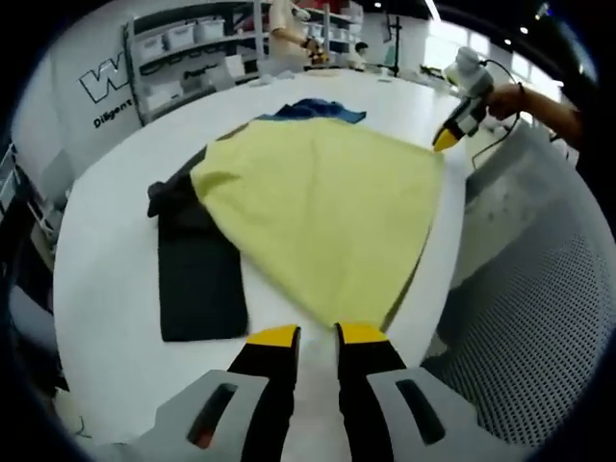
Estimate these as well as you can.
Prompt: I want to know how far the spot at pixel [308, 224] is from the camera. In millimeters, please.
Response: It's 208mm away.

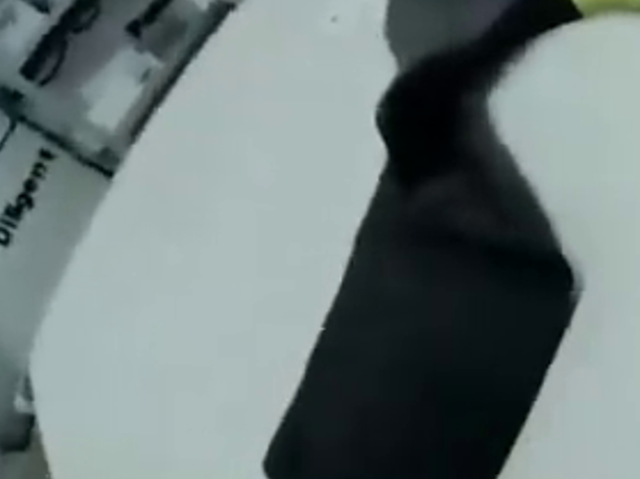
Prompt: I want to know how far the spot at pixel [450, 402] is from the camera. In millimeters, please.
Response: It's 134mm away.

